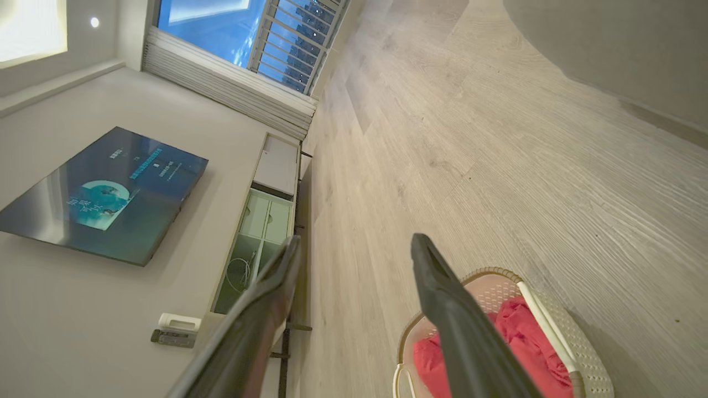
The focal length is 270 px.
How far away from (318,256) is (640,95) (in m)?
1.587

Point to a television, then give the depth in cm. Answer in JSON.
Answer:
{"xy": [105, 193], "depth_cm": 171.5}

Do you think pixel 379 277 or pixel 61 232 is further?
pixel 61 232

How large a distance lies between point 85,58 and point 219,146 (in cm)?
174.7

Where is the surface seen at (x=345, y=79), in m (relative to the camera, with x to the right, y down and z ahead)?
(-0.081, -1.204, 2.747)

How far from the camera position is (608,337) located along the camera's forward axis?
1.284ft

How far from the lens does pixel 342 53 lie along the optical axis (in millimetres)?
3404

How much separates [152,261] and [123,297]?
10.13 inches

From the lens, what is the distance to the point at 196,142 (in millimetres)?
2776

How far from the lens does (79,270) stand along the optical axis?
139.5 centimetres

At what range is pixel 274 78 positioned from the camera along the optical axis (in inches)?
154.37

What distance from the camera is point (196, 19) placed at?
3.540m

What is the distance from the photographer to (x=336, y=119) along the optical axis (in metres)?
2.520

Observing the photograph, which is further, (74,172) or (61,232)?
(74,172)

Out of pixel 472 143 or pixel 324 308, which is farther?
pixel 324 308

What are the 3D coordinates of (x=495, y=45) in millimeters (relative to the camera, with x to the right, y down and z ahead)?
(435, -475, 834)

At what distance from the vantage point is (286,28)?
12.086ft

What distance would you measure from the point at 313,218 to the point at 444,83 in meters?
1.372
